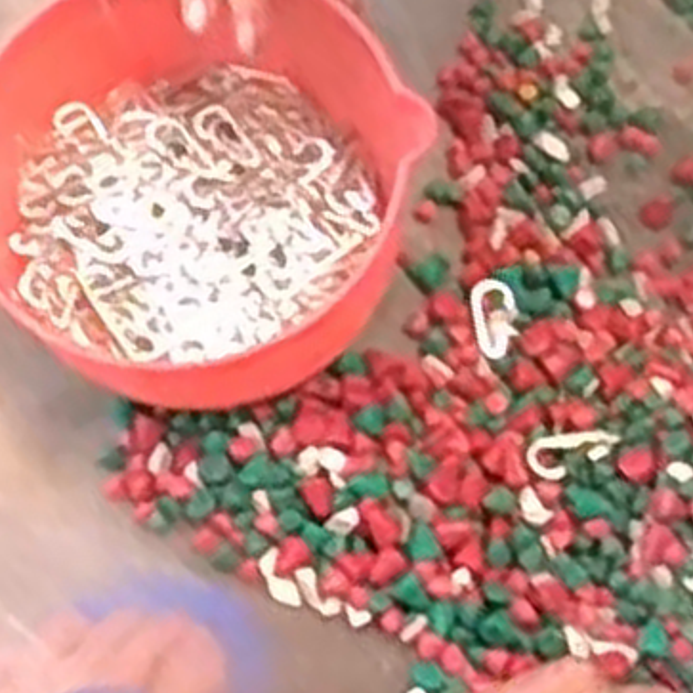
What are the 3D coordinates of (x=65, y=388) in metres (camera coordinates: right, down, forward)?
(-0.124, 0.019, 0.674)

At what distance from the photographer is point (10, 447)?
0.664m

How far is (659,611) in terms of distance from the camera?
1.982 ft

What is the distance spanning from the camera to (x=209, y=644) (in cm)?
60.0

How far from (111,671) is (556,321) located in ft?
0.805

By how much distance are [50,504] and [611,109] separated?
1.063ft

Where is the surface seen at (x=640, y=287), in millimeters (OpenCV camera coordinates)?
(135, -27, 689)

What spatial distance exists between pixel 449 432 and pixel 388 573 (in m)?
0.070

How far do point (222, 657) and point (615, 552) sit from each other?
16.5cm

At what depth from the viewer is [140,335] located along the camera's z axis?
642 millimetres

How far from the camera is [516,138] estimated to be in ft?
2.361

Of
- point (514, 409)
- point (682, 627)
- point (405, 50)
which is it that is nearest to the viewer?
point (682, 627)

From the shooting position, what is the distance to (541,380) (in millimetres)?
660

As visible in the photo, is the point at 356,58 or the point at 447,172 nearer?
the point at 356,58

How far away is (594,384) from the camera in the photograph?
2.138 ft

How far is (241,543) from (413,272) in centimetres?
14.9

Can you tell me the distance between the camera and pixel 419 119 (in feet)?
2.016

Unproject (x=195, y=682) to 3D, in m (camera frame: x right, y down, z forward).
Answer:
(-0.059, 0.131, 0.591)

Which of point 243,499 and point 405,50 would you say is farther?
point 405,50

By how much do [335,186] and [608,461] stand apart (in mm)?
175

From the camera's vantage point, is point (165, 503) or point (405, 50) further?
point (405, 50)

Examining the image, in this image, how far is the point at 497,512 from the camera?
63.7 cm

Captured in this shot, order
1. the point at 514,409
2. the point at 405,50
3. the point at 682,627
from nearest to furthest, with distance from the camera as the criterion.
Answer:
the point at 682,627 → the point at 514,409 → the point at 405,50
